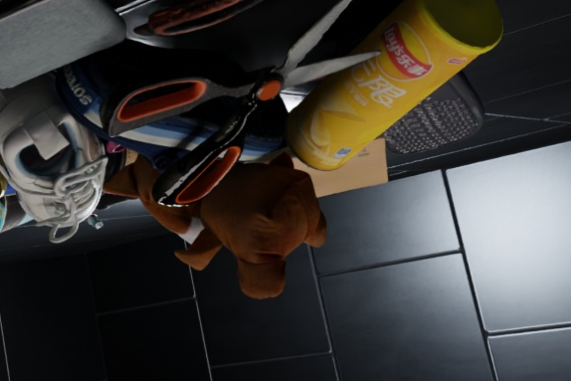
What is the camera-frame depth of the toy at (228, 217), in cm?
83.5
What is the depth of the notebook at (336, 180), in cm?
96.9
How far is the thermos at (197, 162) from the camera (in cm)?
103.2
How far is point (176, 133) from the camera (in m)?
0.695
